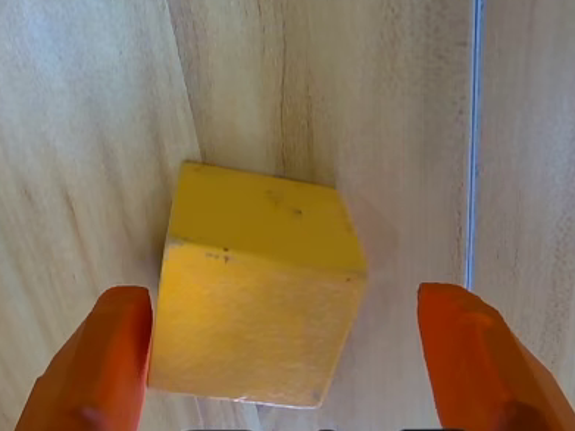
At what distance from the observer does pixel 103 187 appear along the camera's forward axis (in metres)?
0.14

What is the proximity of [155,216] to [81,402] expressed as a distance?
61 millimetres

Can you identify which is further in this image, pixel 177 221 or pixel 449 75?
pixel 449 75

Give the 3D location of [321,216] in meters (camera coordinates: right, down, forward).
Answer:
(0.007, 0.001, 0.130)

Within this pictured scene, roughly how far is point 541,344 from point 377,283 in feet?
0.20

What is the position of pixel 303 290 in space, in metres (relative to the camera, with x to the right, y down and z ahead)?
(0.003, 0.015, 0.112)

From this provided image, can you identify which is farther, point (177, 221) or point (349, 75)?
point (349, 75)

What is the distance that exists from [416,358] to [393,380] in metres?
0.01

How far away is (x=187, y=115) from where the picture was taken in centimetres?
13.6

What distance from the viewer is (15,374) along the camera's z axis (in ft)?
0.54

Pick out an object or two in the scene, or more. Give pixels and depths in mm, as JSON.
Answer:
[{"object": "yellow cube", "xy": [252, 284], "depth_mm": 111}]

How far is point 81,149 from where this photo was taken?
13.7 centimetres

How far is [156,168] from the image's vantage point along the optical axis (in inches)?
5.53

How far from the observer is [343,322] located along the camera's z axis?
0.384 ft

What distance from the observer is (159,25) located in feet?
0.42

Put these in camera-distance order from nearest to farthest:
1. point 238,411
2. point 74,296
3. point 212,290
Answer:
point 212,290 < point 74,296 < point 238,411

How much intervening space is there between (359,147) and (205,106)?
38mm

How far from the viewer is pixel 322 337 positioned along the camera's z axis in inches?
4.65
